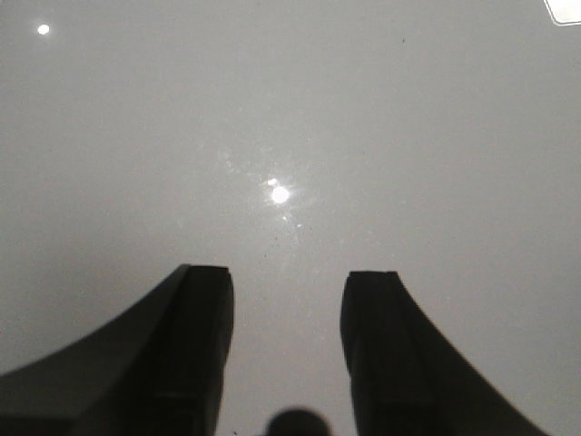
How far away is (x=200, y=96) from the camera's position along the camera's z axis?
0.466 meters

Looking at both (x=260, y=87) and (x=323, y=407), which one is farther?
(x=260, y=87)

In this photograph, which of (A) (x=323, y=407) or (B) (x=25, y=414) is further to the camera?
(A) (x=323, y=407)

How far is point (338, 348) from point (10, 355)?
0.260 metres

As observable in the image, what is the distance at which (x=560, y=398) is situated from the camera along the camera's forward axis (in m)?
0.305

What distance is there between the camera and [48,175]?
0.438m

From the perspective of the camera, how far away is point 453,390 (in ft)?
0.238

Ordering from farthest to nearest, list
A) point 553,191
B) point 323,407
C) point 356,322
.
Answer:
point 553,191 → point 323,407 → point 356,322

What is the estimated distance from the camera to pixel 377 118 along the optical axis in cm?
43.0

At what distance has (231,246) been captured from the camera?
15.04 inches

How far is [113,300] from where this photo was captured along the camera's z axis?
1.216 ft

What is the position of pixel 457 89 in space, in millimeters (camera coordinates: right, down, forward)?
(162, -106, 437)

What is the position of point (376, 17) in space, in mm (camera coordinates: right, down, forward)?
(94, -199, 494)

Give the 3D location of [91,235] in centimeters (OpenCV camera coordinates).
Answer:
(-17.9, 3.4, 40.1)

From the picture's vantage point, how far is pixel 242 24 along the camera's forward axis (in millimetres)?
510

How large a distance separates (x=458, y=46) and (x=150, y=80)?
0.327 meters

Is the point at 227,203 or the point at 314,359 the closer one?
the point at 314,359

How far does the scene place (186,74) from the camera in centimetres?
48.2

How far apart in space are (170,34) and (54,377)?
50.7cm

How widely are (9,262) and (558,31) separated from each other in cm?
57.4

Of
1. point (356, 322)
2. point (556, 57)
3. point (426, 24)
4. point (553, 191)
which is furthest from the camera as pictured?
point (426, 24)

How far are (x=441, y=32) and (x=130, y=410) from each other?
49.1 cm

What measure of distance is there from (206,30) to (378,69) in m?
0.203
